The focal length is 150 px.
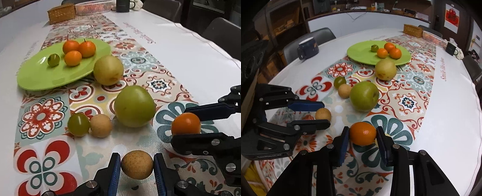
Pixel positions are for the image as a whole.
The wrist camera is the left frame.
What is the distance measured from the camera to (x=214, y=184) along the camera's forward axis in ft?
0.380

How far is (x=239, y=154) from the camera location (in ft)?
0.230

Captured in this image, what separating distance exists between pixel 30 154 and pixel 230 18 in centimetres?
161.1

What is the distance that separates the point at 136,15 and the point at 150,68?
1.952 ft

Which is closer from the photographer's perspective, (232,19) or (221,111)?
(221,111)

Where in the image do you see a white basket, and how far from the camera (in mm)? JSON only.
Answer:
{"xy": [93, 7], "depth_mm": 777}

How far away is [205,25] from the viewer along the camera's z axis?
1834mm

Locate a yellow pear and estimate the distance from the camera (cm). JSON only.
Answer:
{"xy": [108, 70], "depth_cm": 21.6}

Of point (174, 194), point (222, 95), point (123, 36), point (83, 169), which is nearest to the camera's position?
point (174, 194)

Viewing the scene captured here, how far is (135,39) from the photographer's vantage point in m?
0.408

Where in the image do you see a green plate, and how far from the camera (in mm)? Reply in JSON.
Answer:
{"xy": [44, 75], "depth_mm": 279}

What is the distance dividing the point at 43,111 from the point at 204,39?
22.14 inches

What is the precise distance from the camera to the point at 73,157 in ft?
0.503

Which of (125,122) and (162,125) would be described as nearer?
(125,122)

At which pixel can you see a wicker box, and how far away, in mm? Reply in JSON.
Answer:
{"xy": [62, 13], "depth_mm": 710}

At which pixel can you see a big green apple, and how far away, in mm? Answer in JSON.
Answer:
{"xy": [134, 106], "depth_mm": 154}

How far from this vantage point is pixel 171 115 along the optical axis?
7.63 inches

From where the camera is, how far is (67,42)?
1.027 ft

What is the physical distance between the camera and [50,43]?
0.452 meters

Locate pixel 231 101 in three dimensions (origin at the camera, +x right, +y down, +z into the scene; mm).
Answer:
(115, -1, 120)

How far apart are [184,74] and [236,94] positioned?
14.8 cm

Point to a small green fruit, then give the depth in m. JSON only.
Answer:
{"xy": [53, 60], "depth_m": 0.289}

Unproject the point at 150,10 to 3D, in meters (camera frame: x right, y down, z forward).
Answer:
(0.180, -0.592, 0.834)
